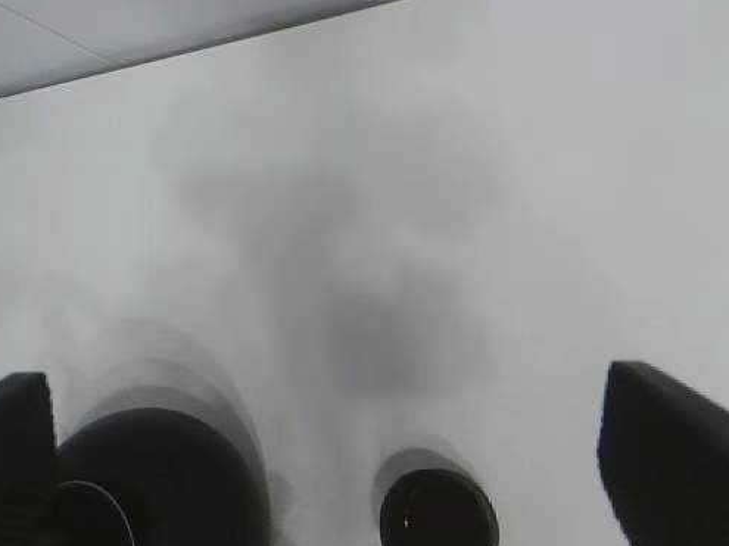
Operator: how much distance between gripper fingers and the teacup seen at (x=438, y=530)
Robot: It measures 24.1 centimetres.
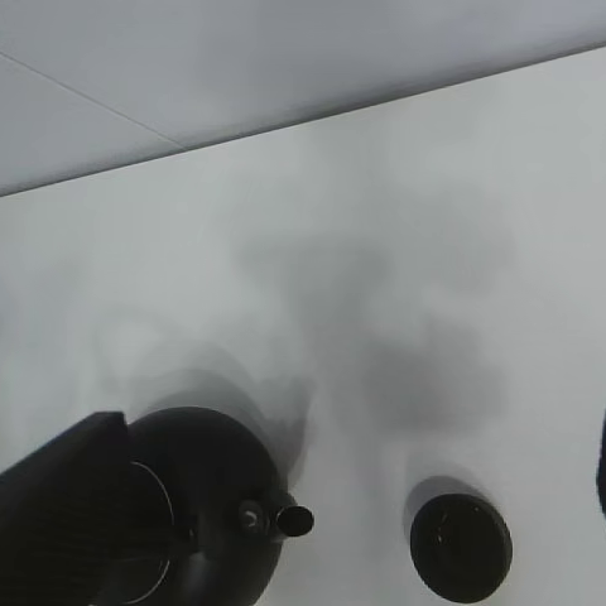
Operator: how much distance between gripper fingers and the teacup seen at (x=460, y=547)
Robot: It measures 24.2 centimetres.
